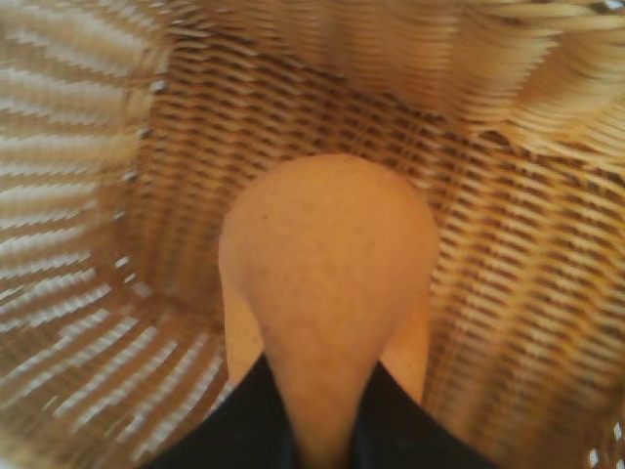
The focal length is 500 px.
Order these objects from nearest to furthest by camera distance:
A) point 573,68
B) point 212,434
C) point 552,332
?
point 212,434
point 573,68
point 552,332

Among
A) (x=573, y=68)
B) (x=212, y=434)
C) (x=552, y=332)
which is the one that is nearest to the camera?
(x=212, y=434)

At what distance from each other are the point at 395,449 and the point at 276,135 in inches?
6.72

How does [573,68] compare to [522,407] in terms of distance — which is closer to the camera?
[573,68]

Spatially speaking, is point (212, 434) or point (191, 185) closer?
point (212, 434)

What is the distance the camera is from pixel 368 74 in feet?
0.631

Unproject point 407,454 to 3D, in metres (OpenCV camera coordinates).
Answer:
(0.012, 0.031, 0.067)

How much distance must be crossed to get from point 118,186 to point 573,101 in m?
0.194

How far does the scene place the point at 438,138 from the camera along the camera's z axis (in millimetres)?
204

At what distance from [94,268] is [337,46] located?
15.2cm

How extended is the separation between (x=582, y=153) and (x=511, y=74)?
5.6cm

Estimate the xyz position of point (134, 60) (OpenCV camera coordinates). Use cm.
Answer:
(-8.0, -7.2, 22.3)

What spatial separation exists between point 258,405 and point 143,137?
0.186 m

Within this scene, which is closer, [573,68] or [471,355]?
[573,68]

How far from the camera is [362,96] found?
212 millimetres

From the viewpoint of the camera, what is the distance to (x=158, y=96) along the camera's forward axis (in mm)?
234

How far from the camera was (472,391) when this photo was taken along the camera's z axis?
20.7 cm

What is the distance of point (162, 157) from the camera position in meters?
0.236

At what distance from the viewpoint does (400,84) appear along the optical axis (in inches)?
7.41

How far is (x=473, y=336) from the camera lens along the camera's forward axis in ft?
0.675

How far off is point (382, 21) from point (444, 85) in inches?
1.39

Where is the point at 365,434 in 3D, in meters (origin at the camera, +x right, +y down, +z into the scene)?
(0.007, 0.030, 0.073)

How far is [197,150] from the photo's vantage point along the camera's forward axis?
0.232m
